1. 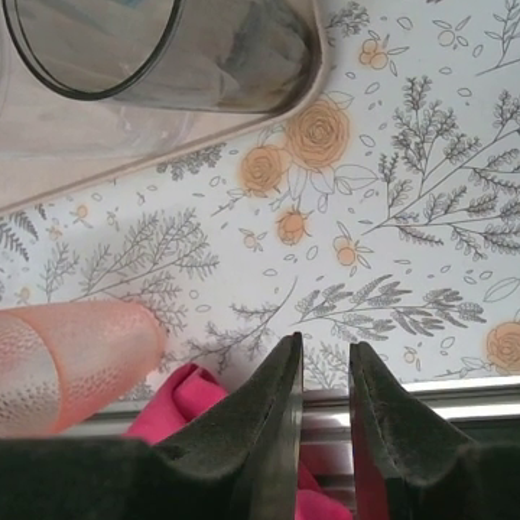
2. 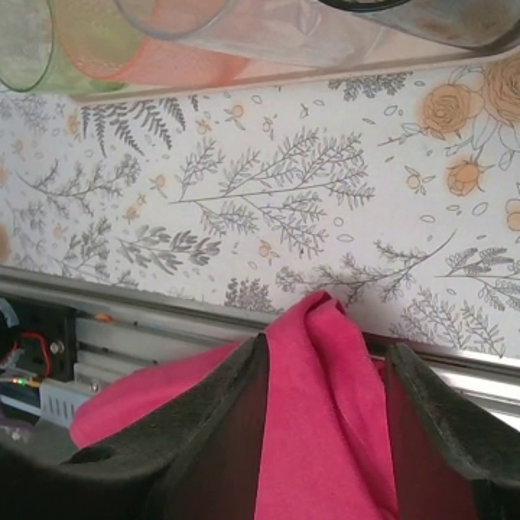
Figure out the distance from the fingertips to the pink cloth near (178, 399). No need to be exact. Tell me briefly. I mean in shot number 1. Close to 0.21 meters.
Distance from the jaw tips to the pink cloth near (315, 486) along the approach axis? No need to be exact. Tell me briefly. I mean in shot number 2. 0.04 meters.
